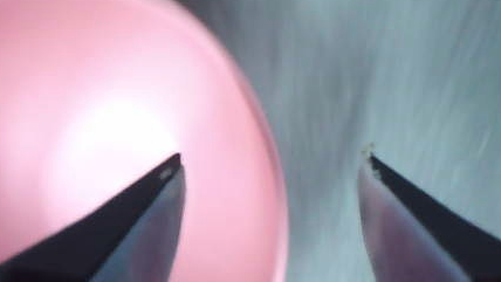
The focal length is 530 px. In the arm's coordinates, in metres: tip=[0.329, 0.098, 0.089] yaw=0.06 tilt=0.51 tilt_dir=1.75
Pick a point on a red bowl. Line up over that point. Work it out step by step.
Red bowl: at (40, 137)
Going straight down, the gripper lands at: (284, 154)
Error right in the picture ≈ -0.100 m
Error up in the picture ≈ 0.006 m
Picture right, in the arm's axes = (cos(yaw), sin(yaw)) = (cos(0.06), sin(0.06)) = (0.998, 0.060)
Picture up, in the arm's axes = (-sin(yaw), cos(yaw)) = (-0.060, 0.998)
Move = error right × picture right + error up × picture up = -0.100 × (0.998, 0.060) + 0.006 × (-0.060, 0.998) = (-0.100, 0.000) m
New position = tip + move = (0.329, 0.098) + (-0.100, 0.000) = (0.229, 0.098) m
Length of the move = √((-0.100)² + 0.000²) = 0.100 m
Lined up to begin with (within 0.02 m)? 0.100 ≥ 0.02, so no
